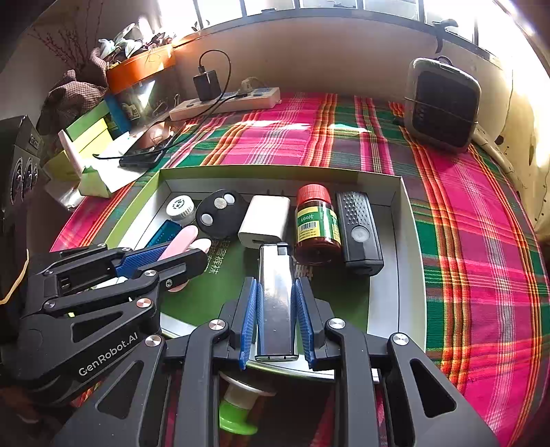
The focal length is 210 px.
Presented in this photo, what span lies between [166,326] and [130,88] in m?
0.59

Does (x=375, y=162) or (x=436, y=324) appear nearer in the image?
(x=436, y=324)

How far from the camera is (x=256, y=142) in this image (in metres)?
0.27

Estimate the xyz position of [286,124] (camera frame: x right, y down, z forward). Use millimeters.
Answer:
(19, -160, 292)

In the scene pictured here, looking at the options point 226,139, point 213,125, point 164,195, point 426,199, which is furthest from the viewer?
point 213,125

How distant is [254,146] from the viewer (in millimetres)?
258

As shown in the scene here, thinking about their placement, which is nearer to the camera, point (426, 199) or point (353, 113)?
point (426, 199)

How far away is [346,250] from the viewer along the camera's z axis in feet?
0.41

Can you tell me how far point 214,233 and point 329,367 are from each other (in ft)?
0.42

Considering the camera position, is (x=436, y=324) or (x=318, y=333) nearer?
(x=318, y=333)

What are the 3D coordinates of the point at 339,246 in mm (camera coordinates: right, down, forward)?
(40, 10, 126)

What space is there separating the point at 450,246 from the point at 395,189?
74 millimetres

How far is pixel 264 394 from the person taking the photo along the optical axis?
0.08 m

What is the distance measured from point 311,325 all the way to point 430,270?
120mm

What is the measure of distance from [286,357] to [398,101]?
1.684ft

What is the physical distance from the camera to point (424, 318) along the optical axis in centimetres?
8.1

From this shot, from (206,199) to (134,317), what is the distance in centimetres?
11.8

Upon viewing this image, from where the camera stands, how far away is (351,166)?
212mm

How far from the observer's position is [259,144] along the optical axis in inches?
10.35

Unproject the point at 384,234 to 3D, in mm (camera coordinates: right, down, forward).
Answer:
(89, 3, 153)

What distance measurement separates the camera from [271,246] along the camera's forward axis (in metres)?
0.14

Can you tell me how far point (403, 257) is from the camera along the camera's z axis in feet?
0.42

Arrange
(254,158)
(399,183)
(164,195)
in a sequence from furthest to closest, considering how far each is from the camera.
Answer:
(254,158)
(164,195)
(399,183)
